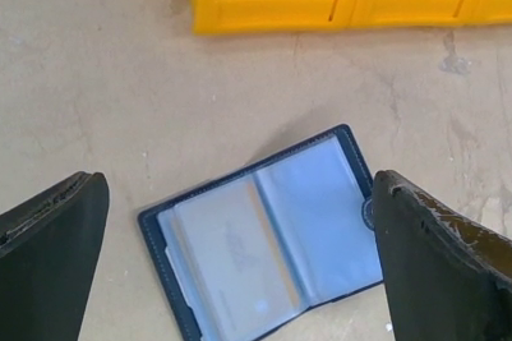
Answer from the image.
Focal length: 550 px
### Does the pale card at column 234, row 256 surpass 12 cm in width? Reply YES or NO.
NO.

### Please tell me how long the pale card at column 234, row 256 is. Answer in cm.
Roughly 9.3 cm.

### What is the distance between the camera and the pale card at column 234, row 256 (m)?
Roughly 0.348 m.

